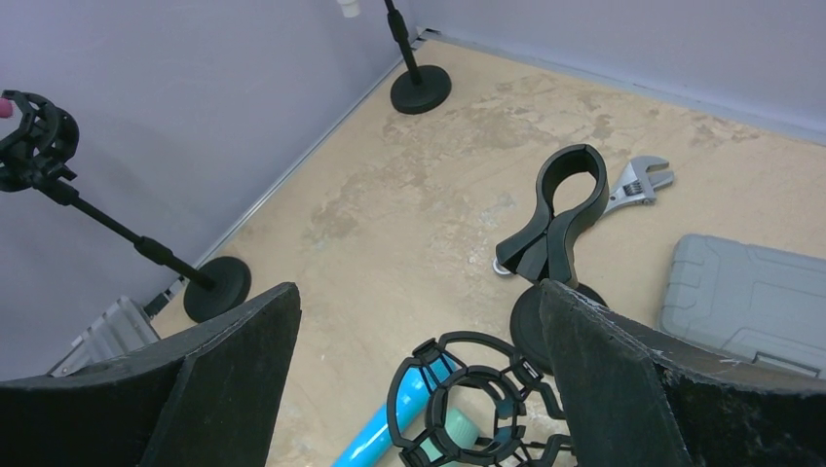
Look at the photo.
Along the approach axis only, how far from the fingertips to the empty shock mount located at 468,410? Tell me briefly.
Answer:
9.7 cm more.
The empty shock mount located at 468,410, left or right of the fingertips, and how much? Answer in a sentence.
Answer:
It comes to 5.3 cm to the right.
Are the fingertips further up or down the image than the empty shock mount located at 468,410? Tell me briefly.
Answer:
In the image, the fingertips appear further up.
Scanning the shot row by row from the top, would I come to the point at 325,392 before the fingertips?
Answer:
No.
